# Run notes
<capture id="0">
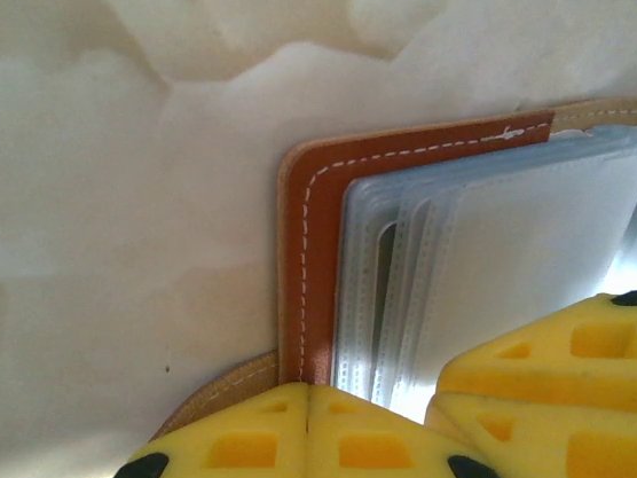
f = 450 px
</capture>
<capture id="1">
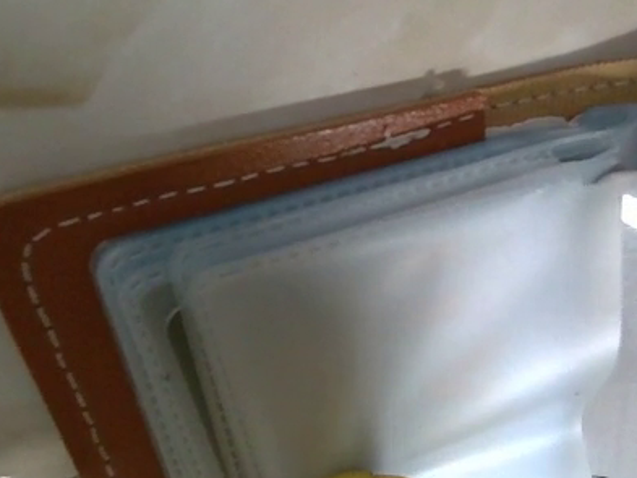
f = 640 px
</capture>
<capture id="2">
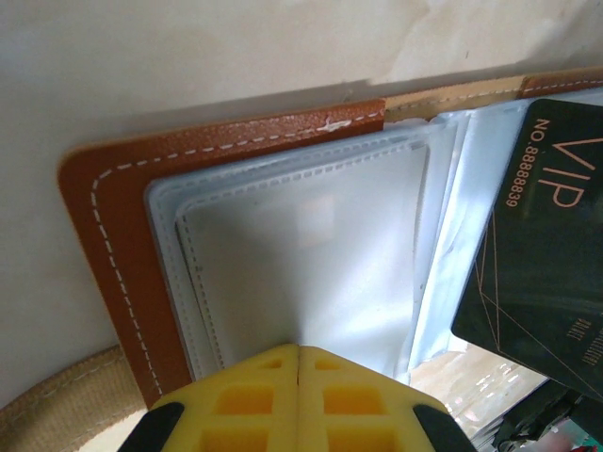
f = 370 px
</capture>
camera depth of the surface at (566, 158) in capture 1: 7.7 cm
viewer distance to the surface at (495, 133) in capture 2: 9.3 cm
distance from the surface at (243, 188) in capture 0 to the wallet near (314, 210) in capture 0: 1.2 cm
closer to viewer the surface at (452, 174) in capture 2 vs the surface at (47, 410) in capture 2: The surface at (47, 410) in capture 2
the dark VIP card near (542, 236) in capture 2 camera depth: 10.3 cm
